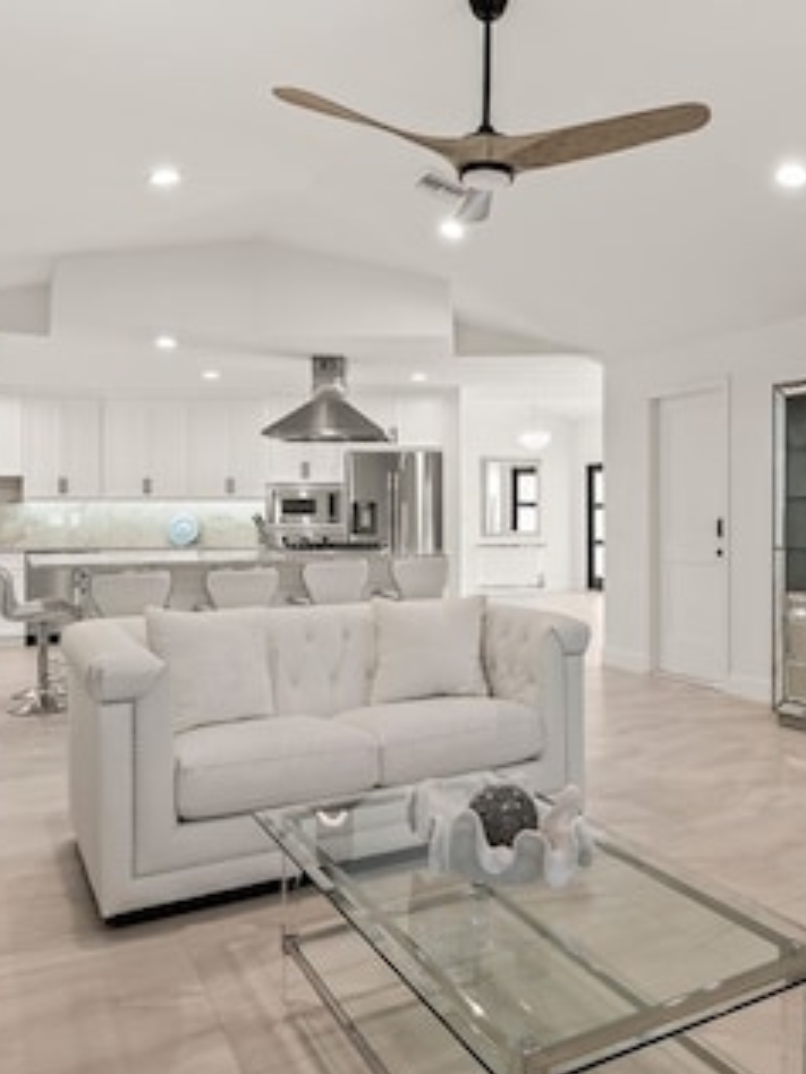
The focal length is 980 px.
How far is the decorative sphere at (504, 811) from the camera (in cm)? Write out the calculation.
Endpoints: (468, 808), (539, 808)
Physical span ≈ 16.8 cm
Span in the image = 539 − 468 = 71 px
Depth = focal length × physical span ÷ span in the image = 980 × 16.8 ÷ 71 = 231.9 cm
